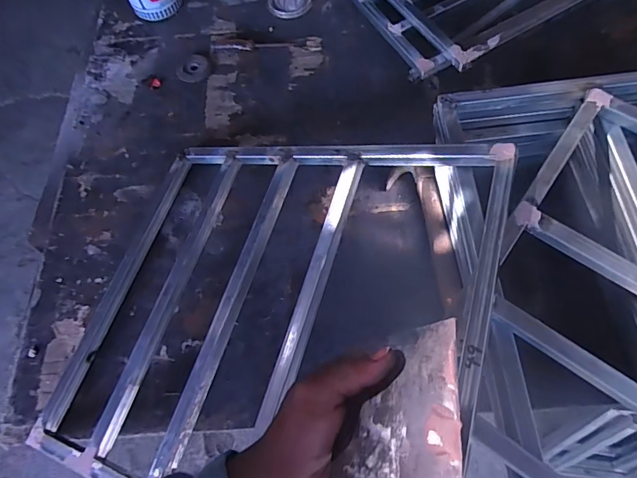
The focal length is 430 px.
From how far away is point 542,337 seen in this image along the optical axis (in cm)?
42.5

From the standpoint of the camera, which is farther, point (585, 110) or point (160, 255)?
point (160, 255)

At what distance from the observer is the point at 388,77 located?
0.80 m

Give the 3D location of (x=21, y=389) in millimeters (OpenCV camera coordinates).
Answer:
(-426, 215, 651)

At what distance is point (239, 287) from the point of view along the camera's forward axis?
22.43 inches

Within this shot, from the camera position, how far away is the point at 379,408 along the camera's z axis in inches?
11.77

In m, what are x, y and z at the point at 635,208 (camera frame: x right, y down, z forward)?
(0.370, -0.035, 0.479)

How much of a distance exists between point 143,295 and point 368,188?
39.5 cm

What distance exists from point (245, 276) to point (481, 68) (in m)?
0.57

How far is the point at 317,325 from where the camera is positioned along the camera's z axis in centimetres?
62.2

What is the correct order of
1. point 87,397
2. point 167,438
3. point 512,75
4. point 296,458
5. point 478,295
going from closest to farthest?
1. point 296,458
2. point 478,295
3. point 167,438
4. point 87,397
5. point 512,75

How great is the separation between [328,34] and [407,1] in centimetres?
16.4

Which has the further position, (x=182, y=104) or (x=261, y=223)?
(x=182, y=104)

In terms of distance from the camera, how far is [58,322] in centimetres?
68.5

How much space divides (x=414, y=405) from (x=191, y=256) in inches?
17.68

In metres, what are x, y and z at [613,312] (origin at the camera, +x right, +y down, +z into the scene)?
(0.410, 0.102, 0.575)

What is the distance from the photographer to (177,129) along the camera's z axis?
2.644 ft

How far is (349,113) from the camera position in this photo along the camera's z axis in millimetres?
785

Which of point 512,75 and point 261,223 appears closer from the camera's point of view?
point 261,223

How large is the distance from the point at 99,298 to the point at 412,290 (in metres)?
0.48

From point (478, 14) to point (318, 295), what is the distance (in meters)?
0.67

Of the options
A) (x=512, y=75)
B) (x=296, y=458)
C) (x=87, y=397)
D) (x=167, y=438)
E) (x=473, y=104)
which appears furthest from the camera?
(x=512, y=75)

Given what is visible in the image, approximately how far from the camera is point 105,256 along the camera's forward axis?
2.392 feet
